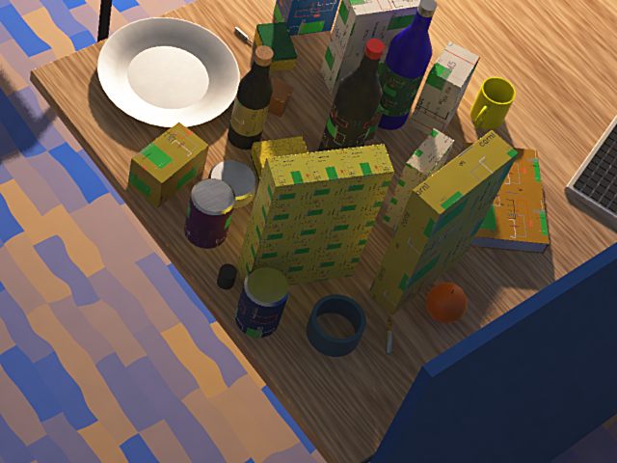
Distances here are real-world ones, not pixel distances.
Calculate the distance from pixel x=574, y=400 to pixel x=477, y=244.
0.47 m.
Next, the distance between the cube @ x=280, y=97 and the box @ x=442, y=221.
0.51 m.
Tell me how far into the scene pixel x=552, y=65 sits, measured from the camera.
2.72 m.
how far between pixel x=166, y=0 and pixel x=242, y=316
1.75 m.
What's the z-distance of the cube @ x=280, y=97 from the camera?
2.48 m.
What's the depth to the box @ x=442, y=221?
2.11 m.
